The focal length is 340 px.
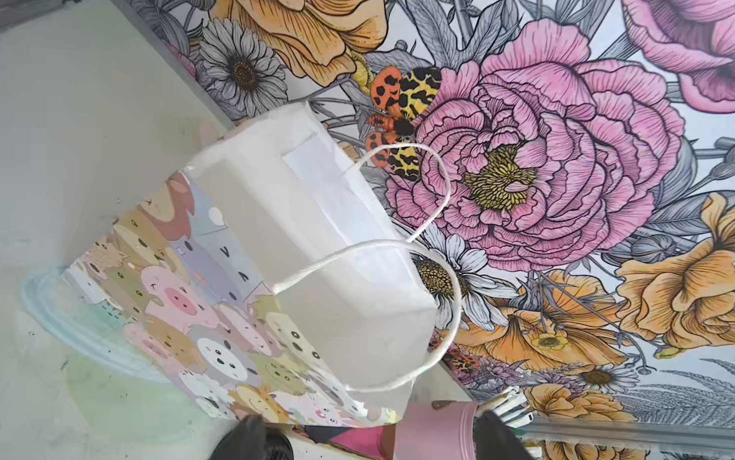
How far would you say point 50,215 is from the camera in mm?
322

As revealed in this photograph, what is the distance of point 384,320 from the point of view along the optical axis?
12.77 inches

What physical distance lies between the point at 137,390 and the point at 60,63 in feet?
1.07

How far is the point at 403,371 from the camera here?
25.7 centimetres

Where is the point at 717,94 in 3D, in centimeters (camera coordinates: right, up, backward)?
(34.2, 12.3, -32.7)

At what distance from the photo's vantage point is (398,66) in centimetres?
40.4

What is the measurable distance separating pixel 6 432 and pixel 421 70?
1.625ft

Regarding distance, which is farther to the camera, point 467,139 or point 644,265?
point 644,265

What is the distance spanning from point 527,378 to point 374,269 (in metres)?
0.63

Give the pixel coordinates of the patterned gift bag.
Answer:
(267, 274)

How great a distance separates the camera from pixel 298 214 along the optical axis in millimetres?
281

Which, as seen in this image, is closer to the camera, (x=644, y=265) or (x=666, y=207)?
(x=666, y=207)

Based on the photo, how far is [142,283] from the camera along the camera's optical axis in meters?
0.25

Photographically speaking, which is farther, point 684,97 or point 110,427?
point 684,97

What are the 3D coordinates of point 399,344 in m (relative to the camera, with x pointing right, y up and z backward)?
(0.028, -0.093, -0.288)

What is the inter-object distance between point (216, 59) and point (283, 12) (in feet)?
0.42

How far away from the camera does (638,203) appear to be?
1.375ft

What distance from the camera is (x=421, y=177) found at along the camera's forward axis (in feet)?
1.61
